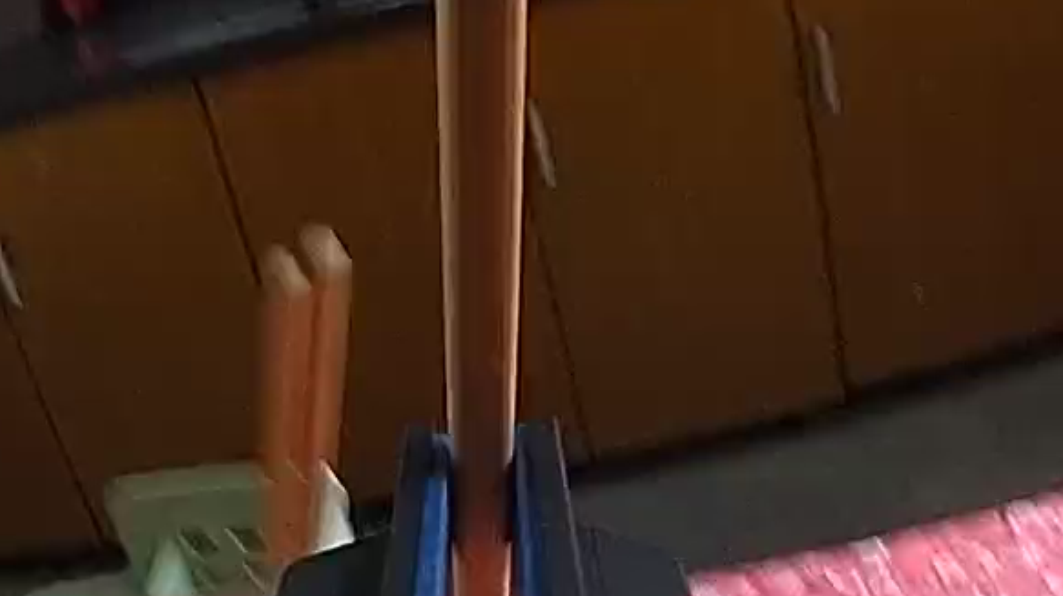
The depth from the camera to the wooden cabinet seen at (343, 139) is 1440 mm.
